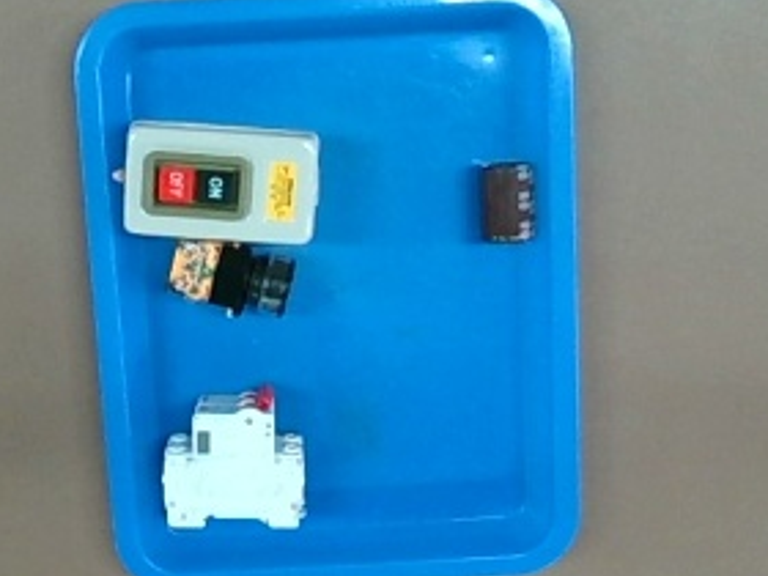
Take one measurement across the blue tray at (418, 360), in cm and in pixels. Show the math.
Physical size ≈ 26.2 cm
Edges: (95, 301), (575, 274)
Apparent size = √((575 − 95)² + (301 − 274)²) = 481 px
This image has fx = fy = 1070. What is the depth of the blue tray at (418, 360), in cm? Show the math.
Depth = focal length × physical size / apparent size = 1070 × 26.2 / 481 = 58.3 cm
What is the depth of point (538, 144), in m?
0.580
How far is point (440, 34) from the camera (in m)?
0.585
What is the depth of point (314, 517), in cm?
62.5
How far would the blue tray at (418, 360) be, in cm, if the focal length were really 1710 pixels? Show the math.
Depth = focal length × physical size / apparent size = 1710 × 26.2 / 481 = 93.1 cm
